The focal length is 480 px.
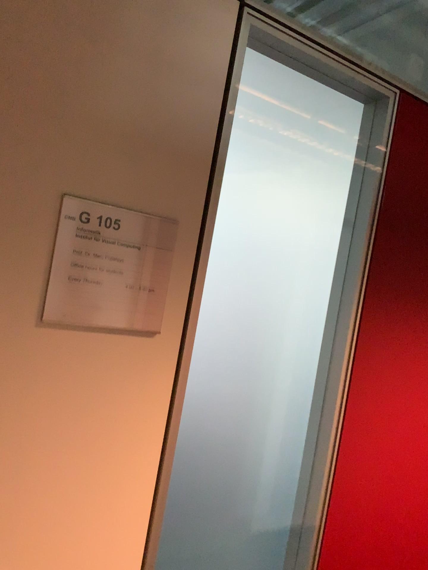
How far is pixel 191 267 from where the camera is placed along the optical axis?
3.02 ft

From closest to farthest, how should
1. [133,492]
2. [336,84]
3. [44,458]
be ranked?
[44,458], [133,492], [336,84]

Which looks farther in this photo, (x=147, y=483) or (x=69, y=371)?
(x=147, y=483)

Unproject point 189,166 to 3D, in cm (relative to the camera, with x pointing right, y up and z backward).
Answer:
(-4, 21, -90)

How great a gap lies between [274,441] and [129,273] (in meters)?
0.60

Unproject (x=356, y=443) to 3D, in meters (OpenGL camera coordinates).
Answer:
(0.37, -0.42, -1.22)

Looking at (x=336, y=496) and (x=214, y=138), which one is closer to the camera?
(x=214, y=138)

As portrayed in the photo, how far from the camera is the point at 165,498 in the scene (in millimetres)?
955

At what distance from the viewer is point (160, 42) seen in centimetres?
85

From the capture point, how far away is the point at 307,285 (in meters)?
1.21

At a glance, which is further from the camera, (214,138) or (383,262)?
(383,262)

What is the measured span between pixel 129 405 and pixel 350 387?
0.58 m

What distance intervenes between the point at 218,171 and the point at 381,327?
0.62 metres

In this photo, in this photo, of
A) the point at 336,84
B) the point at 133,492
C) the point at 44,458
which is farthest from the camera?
the point at 336,84

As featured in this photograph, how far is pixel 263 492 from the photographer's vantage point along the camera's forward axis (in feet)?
3.82

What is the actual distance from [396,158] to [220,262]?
1.36 m

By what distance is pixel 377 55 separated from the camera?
327 centimetres

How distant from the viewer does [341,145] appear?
1234 millimetres

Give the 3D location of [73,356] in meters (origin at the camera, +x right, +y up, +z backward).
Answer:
(-0.24, -0.13, -0.82)

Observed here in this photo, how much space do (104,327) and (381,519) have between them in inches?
38.5

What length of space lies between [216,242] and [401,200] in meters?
1.31

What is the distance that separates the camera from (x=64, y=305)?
796mm

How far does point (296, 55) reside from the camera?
1.03 metres
